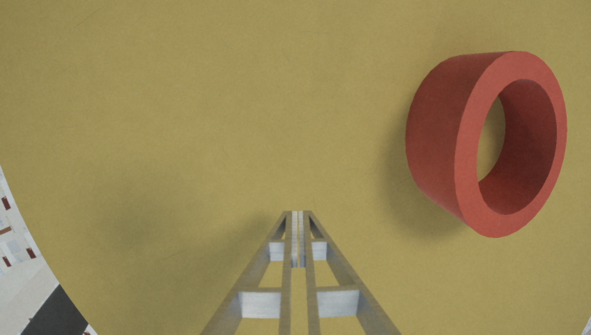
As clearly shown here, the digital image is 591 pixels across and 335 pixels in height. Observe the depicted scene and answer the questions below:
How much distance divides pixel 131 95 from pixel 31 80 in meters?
0.079

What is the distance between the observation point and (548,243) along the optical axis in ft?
0.718

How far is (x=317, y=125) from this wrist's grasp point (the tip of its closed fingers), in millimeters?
52

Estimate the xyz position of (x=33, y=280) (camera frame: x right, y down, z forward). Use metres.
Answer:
(-0.993, 0.429, 0.707)

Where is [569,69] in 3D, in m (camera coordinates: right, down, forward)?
(0.252, -0.090, 0.168)

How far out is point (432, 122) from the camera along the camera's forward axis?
0.437ft

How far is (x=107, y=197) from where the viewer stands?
0.146 m

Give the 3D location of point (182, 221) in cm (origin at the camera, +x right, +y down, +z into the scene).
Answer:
(-6.6, 3.1, 15.6)

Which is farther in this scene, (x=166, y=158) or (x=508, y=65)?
(x=166, y=158)

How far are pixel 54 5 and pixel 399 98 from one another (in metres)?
0.217

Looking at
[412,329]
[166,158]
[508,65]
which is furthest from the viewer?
[412,329]

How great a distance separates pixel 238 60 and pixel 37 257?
1471mm

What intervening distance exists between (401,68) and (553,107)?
0.325ft

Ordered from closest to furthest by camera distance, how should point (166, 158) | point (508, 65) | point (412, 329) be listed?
point (508, 65)
point (166, 158)
point (412, 329)

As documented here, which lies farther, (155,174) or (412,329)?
(412,329)

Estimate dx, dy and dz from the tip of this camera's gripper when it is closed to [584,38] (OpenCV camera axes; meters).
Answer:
(0.289, -0.151, 0.033)

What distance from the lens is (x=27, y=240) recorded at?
34.60 inches

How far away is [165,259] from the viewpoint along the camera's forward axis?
6.36 inches

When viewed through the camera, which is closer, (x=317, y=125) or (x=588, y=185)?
(x=317, y=125)

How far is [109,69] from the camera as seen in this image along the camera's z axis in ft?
0.419

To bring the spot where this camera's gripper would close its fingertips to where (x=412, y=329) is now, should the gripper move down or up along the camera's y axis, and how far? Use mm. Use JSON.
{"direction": "down", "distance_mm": 119}

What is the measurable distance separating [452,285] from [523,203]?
10.3 cm

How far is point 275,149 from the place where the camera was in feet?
0.501

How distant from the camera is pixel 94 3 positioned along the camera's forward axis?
0.115 metres

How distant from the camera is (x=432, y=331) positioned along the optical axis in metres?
0.218

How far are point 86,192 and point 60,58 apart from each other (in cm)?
8.2

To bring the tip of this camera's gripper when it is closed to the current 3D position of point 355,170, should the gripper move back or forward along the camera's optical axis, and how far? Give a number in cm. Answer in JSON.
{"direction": "forward", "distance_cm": 3.3}
